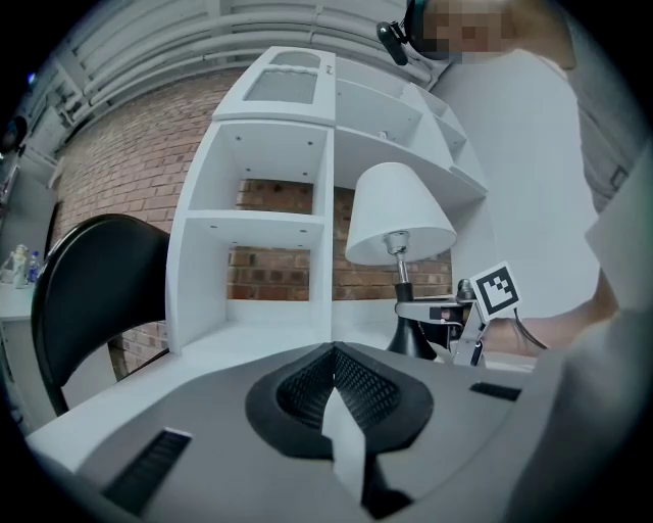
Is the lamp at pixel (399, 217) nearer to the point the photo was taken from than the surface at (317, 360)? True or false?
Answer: false
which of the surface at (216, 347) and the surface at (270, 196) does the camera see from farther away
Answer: the surface at (270, 196)
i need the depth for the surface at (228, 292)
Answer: 477 millimetres
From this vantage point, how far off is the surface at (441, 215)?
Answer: 215 millimetres
